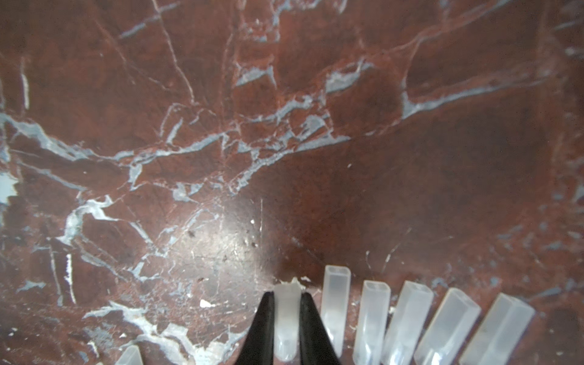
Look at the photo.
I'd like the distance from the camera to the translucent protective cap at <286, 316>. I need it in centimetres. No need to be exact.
roughly 8 cm
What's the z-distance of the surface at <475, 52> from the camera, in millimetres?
roughly 74 mm
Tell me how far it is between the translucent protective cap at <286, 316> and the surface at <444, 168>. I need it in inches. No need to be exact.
roughly 3 in
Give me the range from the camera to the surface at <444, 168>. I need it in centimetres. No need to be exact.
roughly 8 cm
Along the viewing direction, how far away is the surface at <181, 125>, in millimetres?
roughly 89 mm
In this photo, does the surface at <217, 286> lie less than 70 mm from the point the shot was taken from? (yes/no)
no
